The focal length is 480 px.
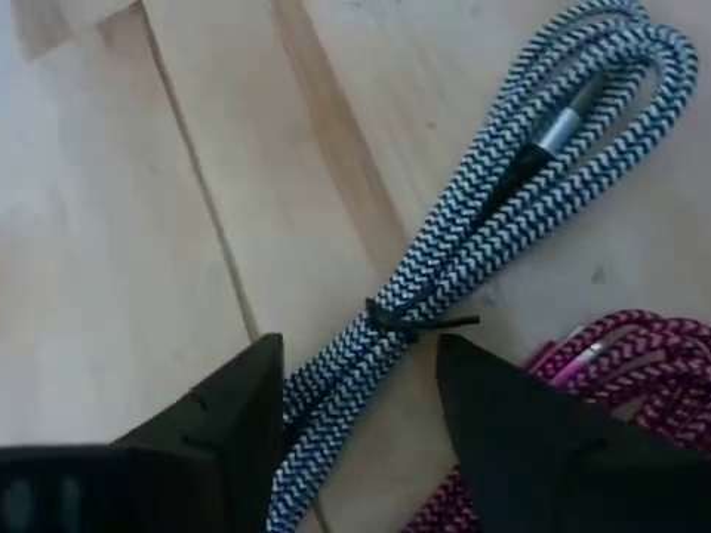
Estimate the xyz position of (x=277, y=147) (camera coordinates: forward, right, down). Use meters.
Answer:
(0.102, -0.017, -0.026)

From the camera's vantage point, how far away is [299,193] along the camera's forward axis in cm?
9.9

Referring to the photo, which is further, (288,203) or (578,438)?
(288,203)

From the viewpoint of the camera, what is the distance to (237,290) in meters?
0.10

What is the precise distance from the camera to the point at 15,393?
4.00 inches

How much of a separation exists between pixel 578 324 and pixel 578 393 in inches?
0.46

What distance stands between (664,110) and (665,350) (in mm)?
40

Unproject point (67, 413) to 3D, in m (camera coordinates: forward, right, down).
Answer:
(0.099, -0.062, 0.032)

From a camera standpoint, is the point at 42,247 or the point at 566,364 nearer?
the point at 566,364

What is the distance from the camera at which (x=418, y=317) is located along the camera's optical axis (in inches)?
3.51

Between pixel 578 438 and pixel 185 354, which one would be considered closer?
pixel 578 438

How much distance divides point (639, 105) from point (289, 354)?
0.08m

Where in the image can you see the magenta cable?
(646, 376)

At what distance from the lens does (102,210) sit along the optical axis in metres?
0.11

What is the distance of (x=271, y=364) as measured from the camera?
85 millimetres

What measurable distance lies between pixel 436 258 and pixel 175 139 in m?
0.07

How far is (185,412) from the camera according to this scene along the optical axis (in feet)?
0.22

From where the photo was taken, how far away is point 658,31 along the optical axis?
0.09 meters

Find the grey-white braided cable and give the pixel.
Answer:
(495, 193)
